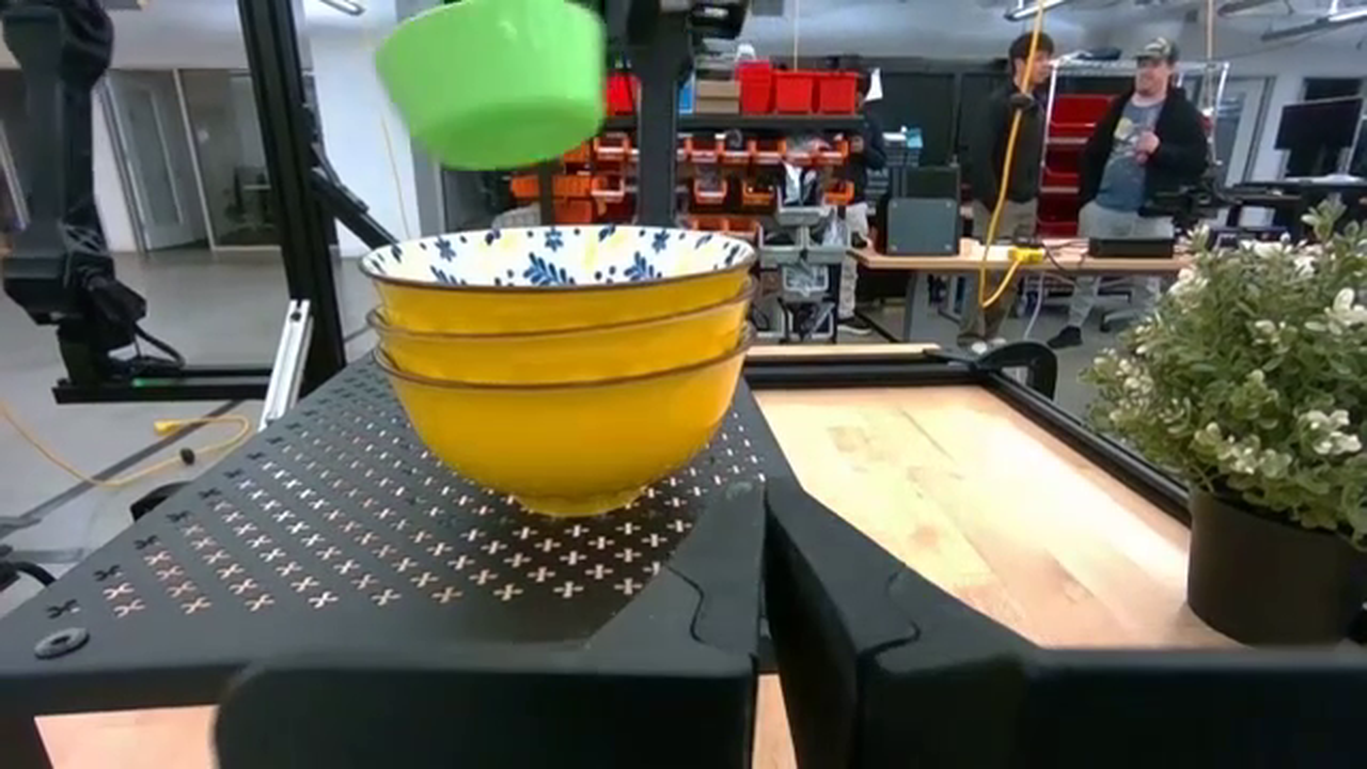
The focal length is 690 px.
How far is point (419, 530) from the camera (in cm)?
22.3
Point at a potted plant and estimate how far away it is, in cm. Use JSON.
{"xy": [1231, 381], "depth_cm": 32.6}
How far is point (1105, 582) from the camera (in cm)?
43.9
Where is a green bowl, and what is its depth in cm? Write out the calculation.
Position in the image: (492, 63)
Opposite edges: (385, 85), (603, 85)
Size in the image = 603 - 385 = 218 px
Actual size ≈ 10.6 cm
Depth = focal length * actual size / size in the image = 690 * 10.6 / 218 = 33.6 cm
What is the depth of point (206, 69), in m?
4.222
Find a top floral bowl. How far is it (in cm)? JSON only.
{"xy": [590, 295], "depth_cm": 17.0}
